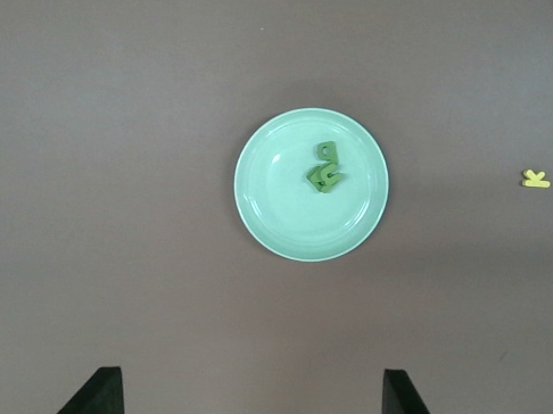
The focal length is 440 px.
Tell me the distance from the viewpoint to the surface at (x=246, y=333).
634 millimetres
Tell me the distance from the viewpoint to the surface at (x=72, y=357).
645 millimetres
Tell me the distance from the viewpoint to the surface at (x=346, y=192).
597 millimetres
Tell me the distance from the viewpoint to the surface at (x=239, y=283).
623 millimetres
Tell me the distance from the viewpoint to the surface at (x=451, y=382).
638 millimetres
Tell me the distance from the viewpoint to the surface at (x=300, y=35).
574 millimetres
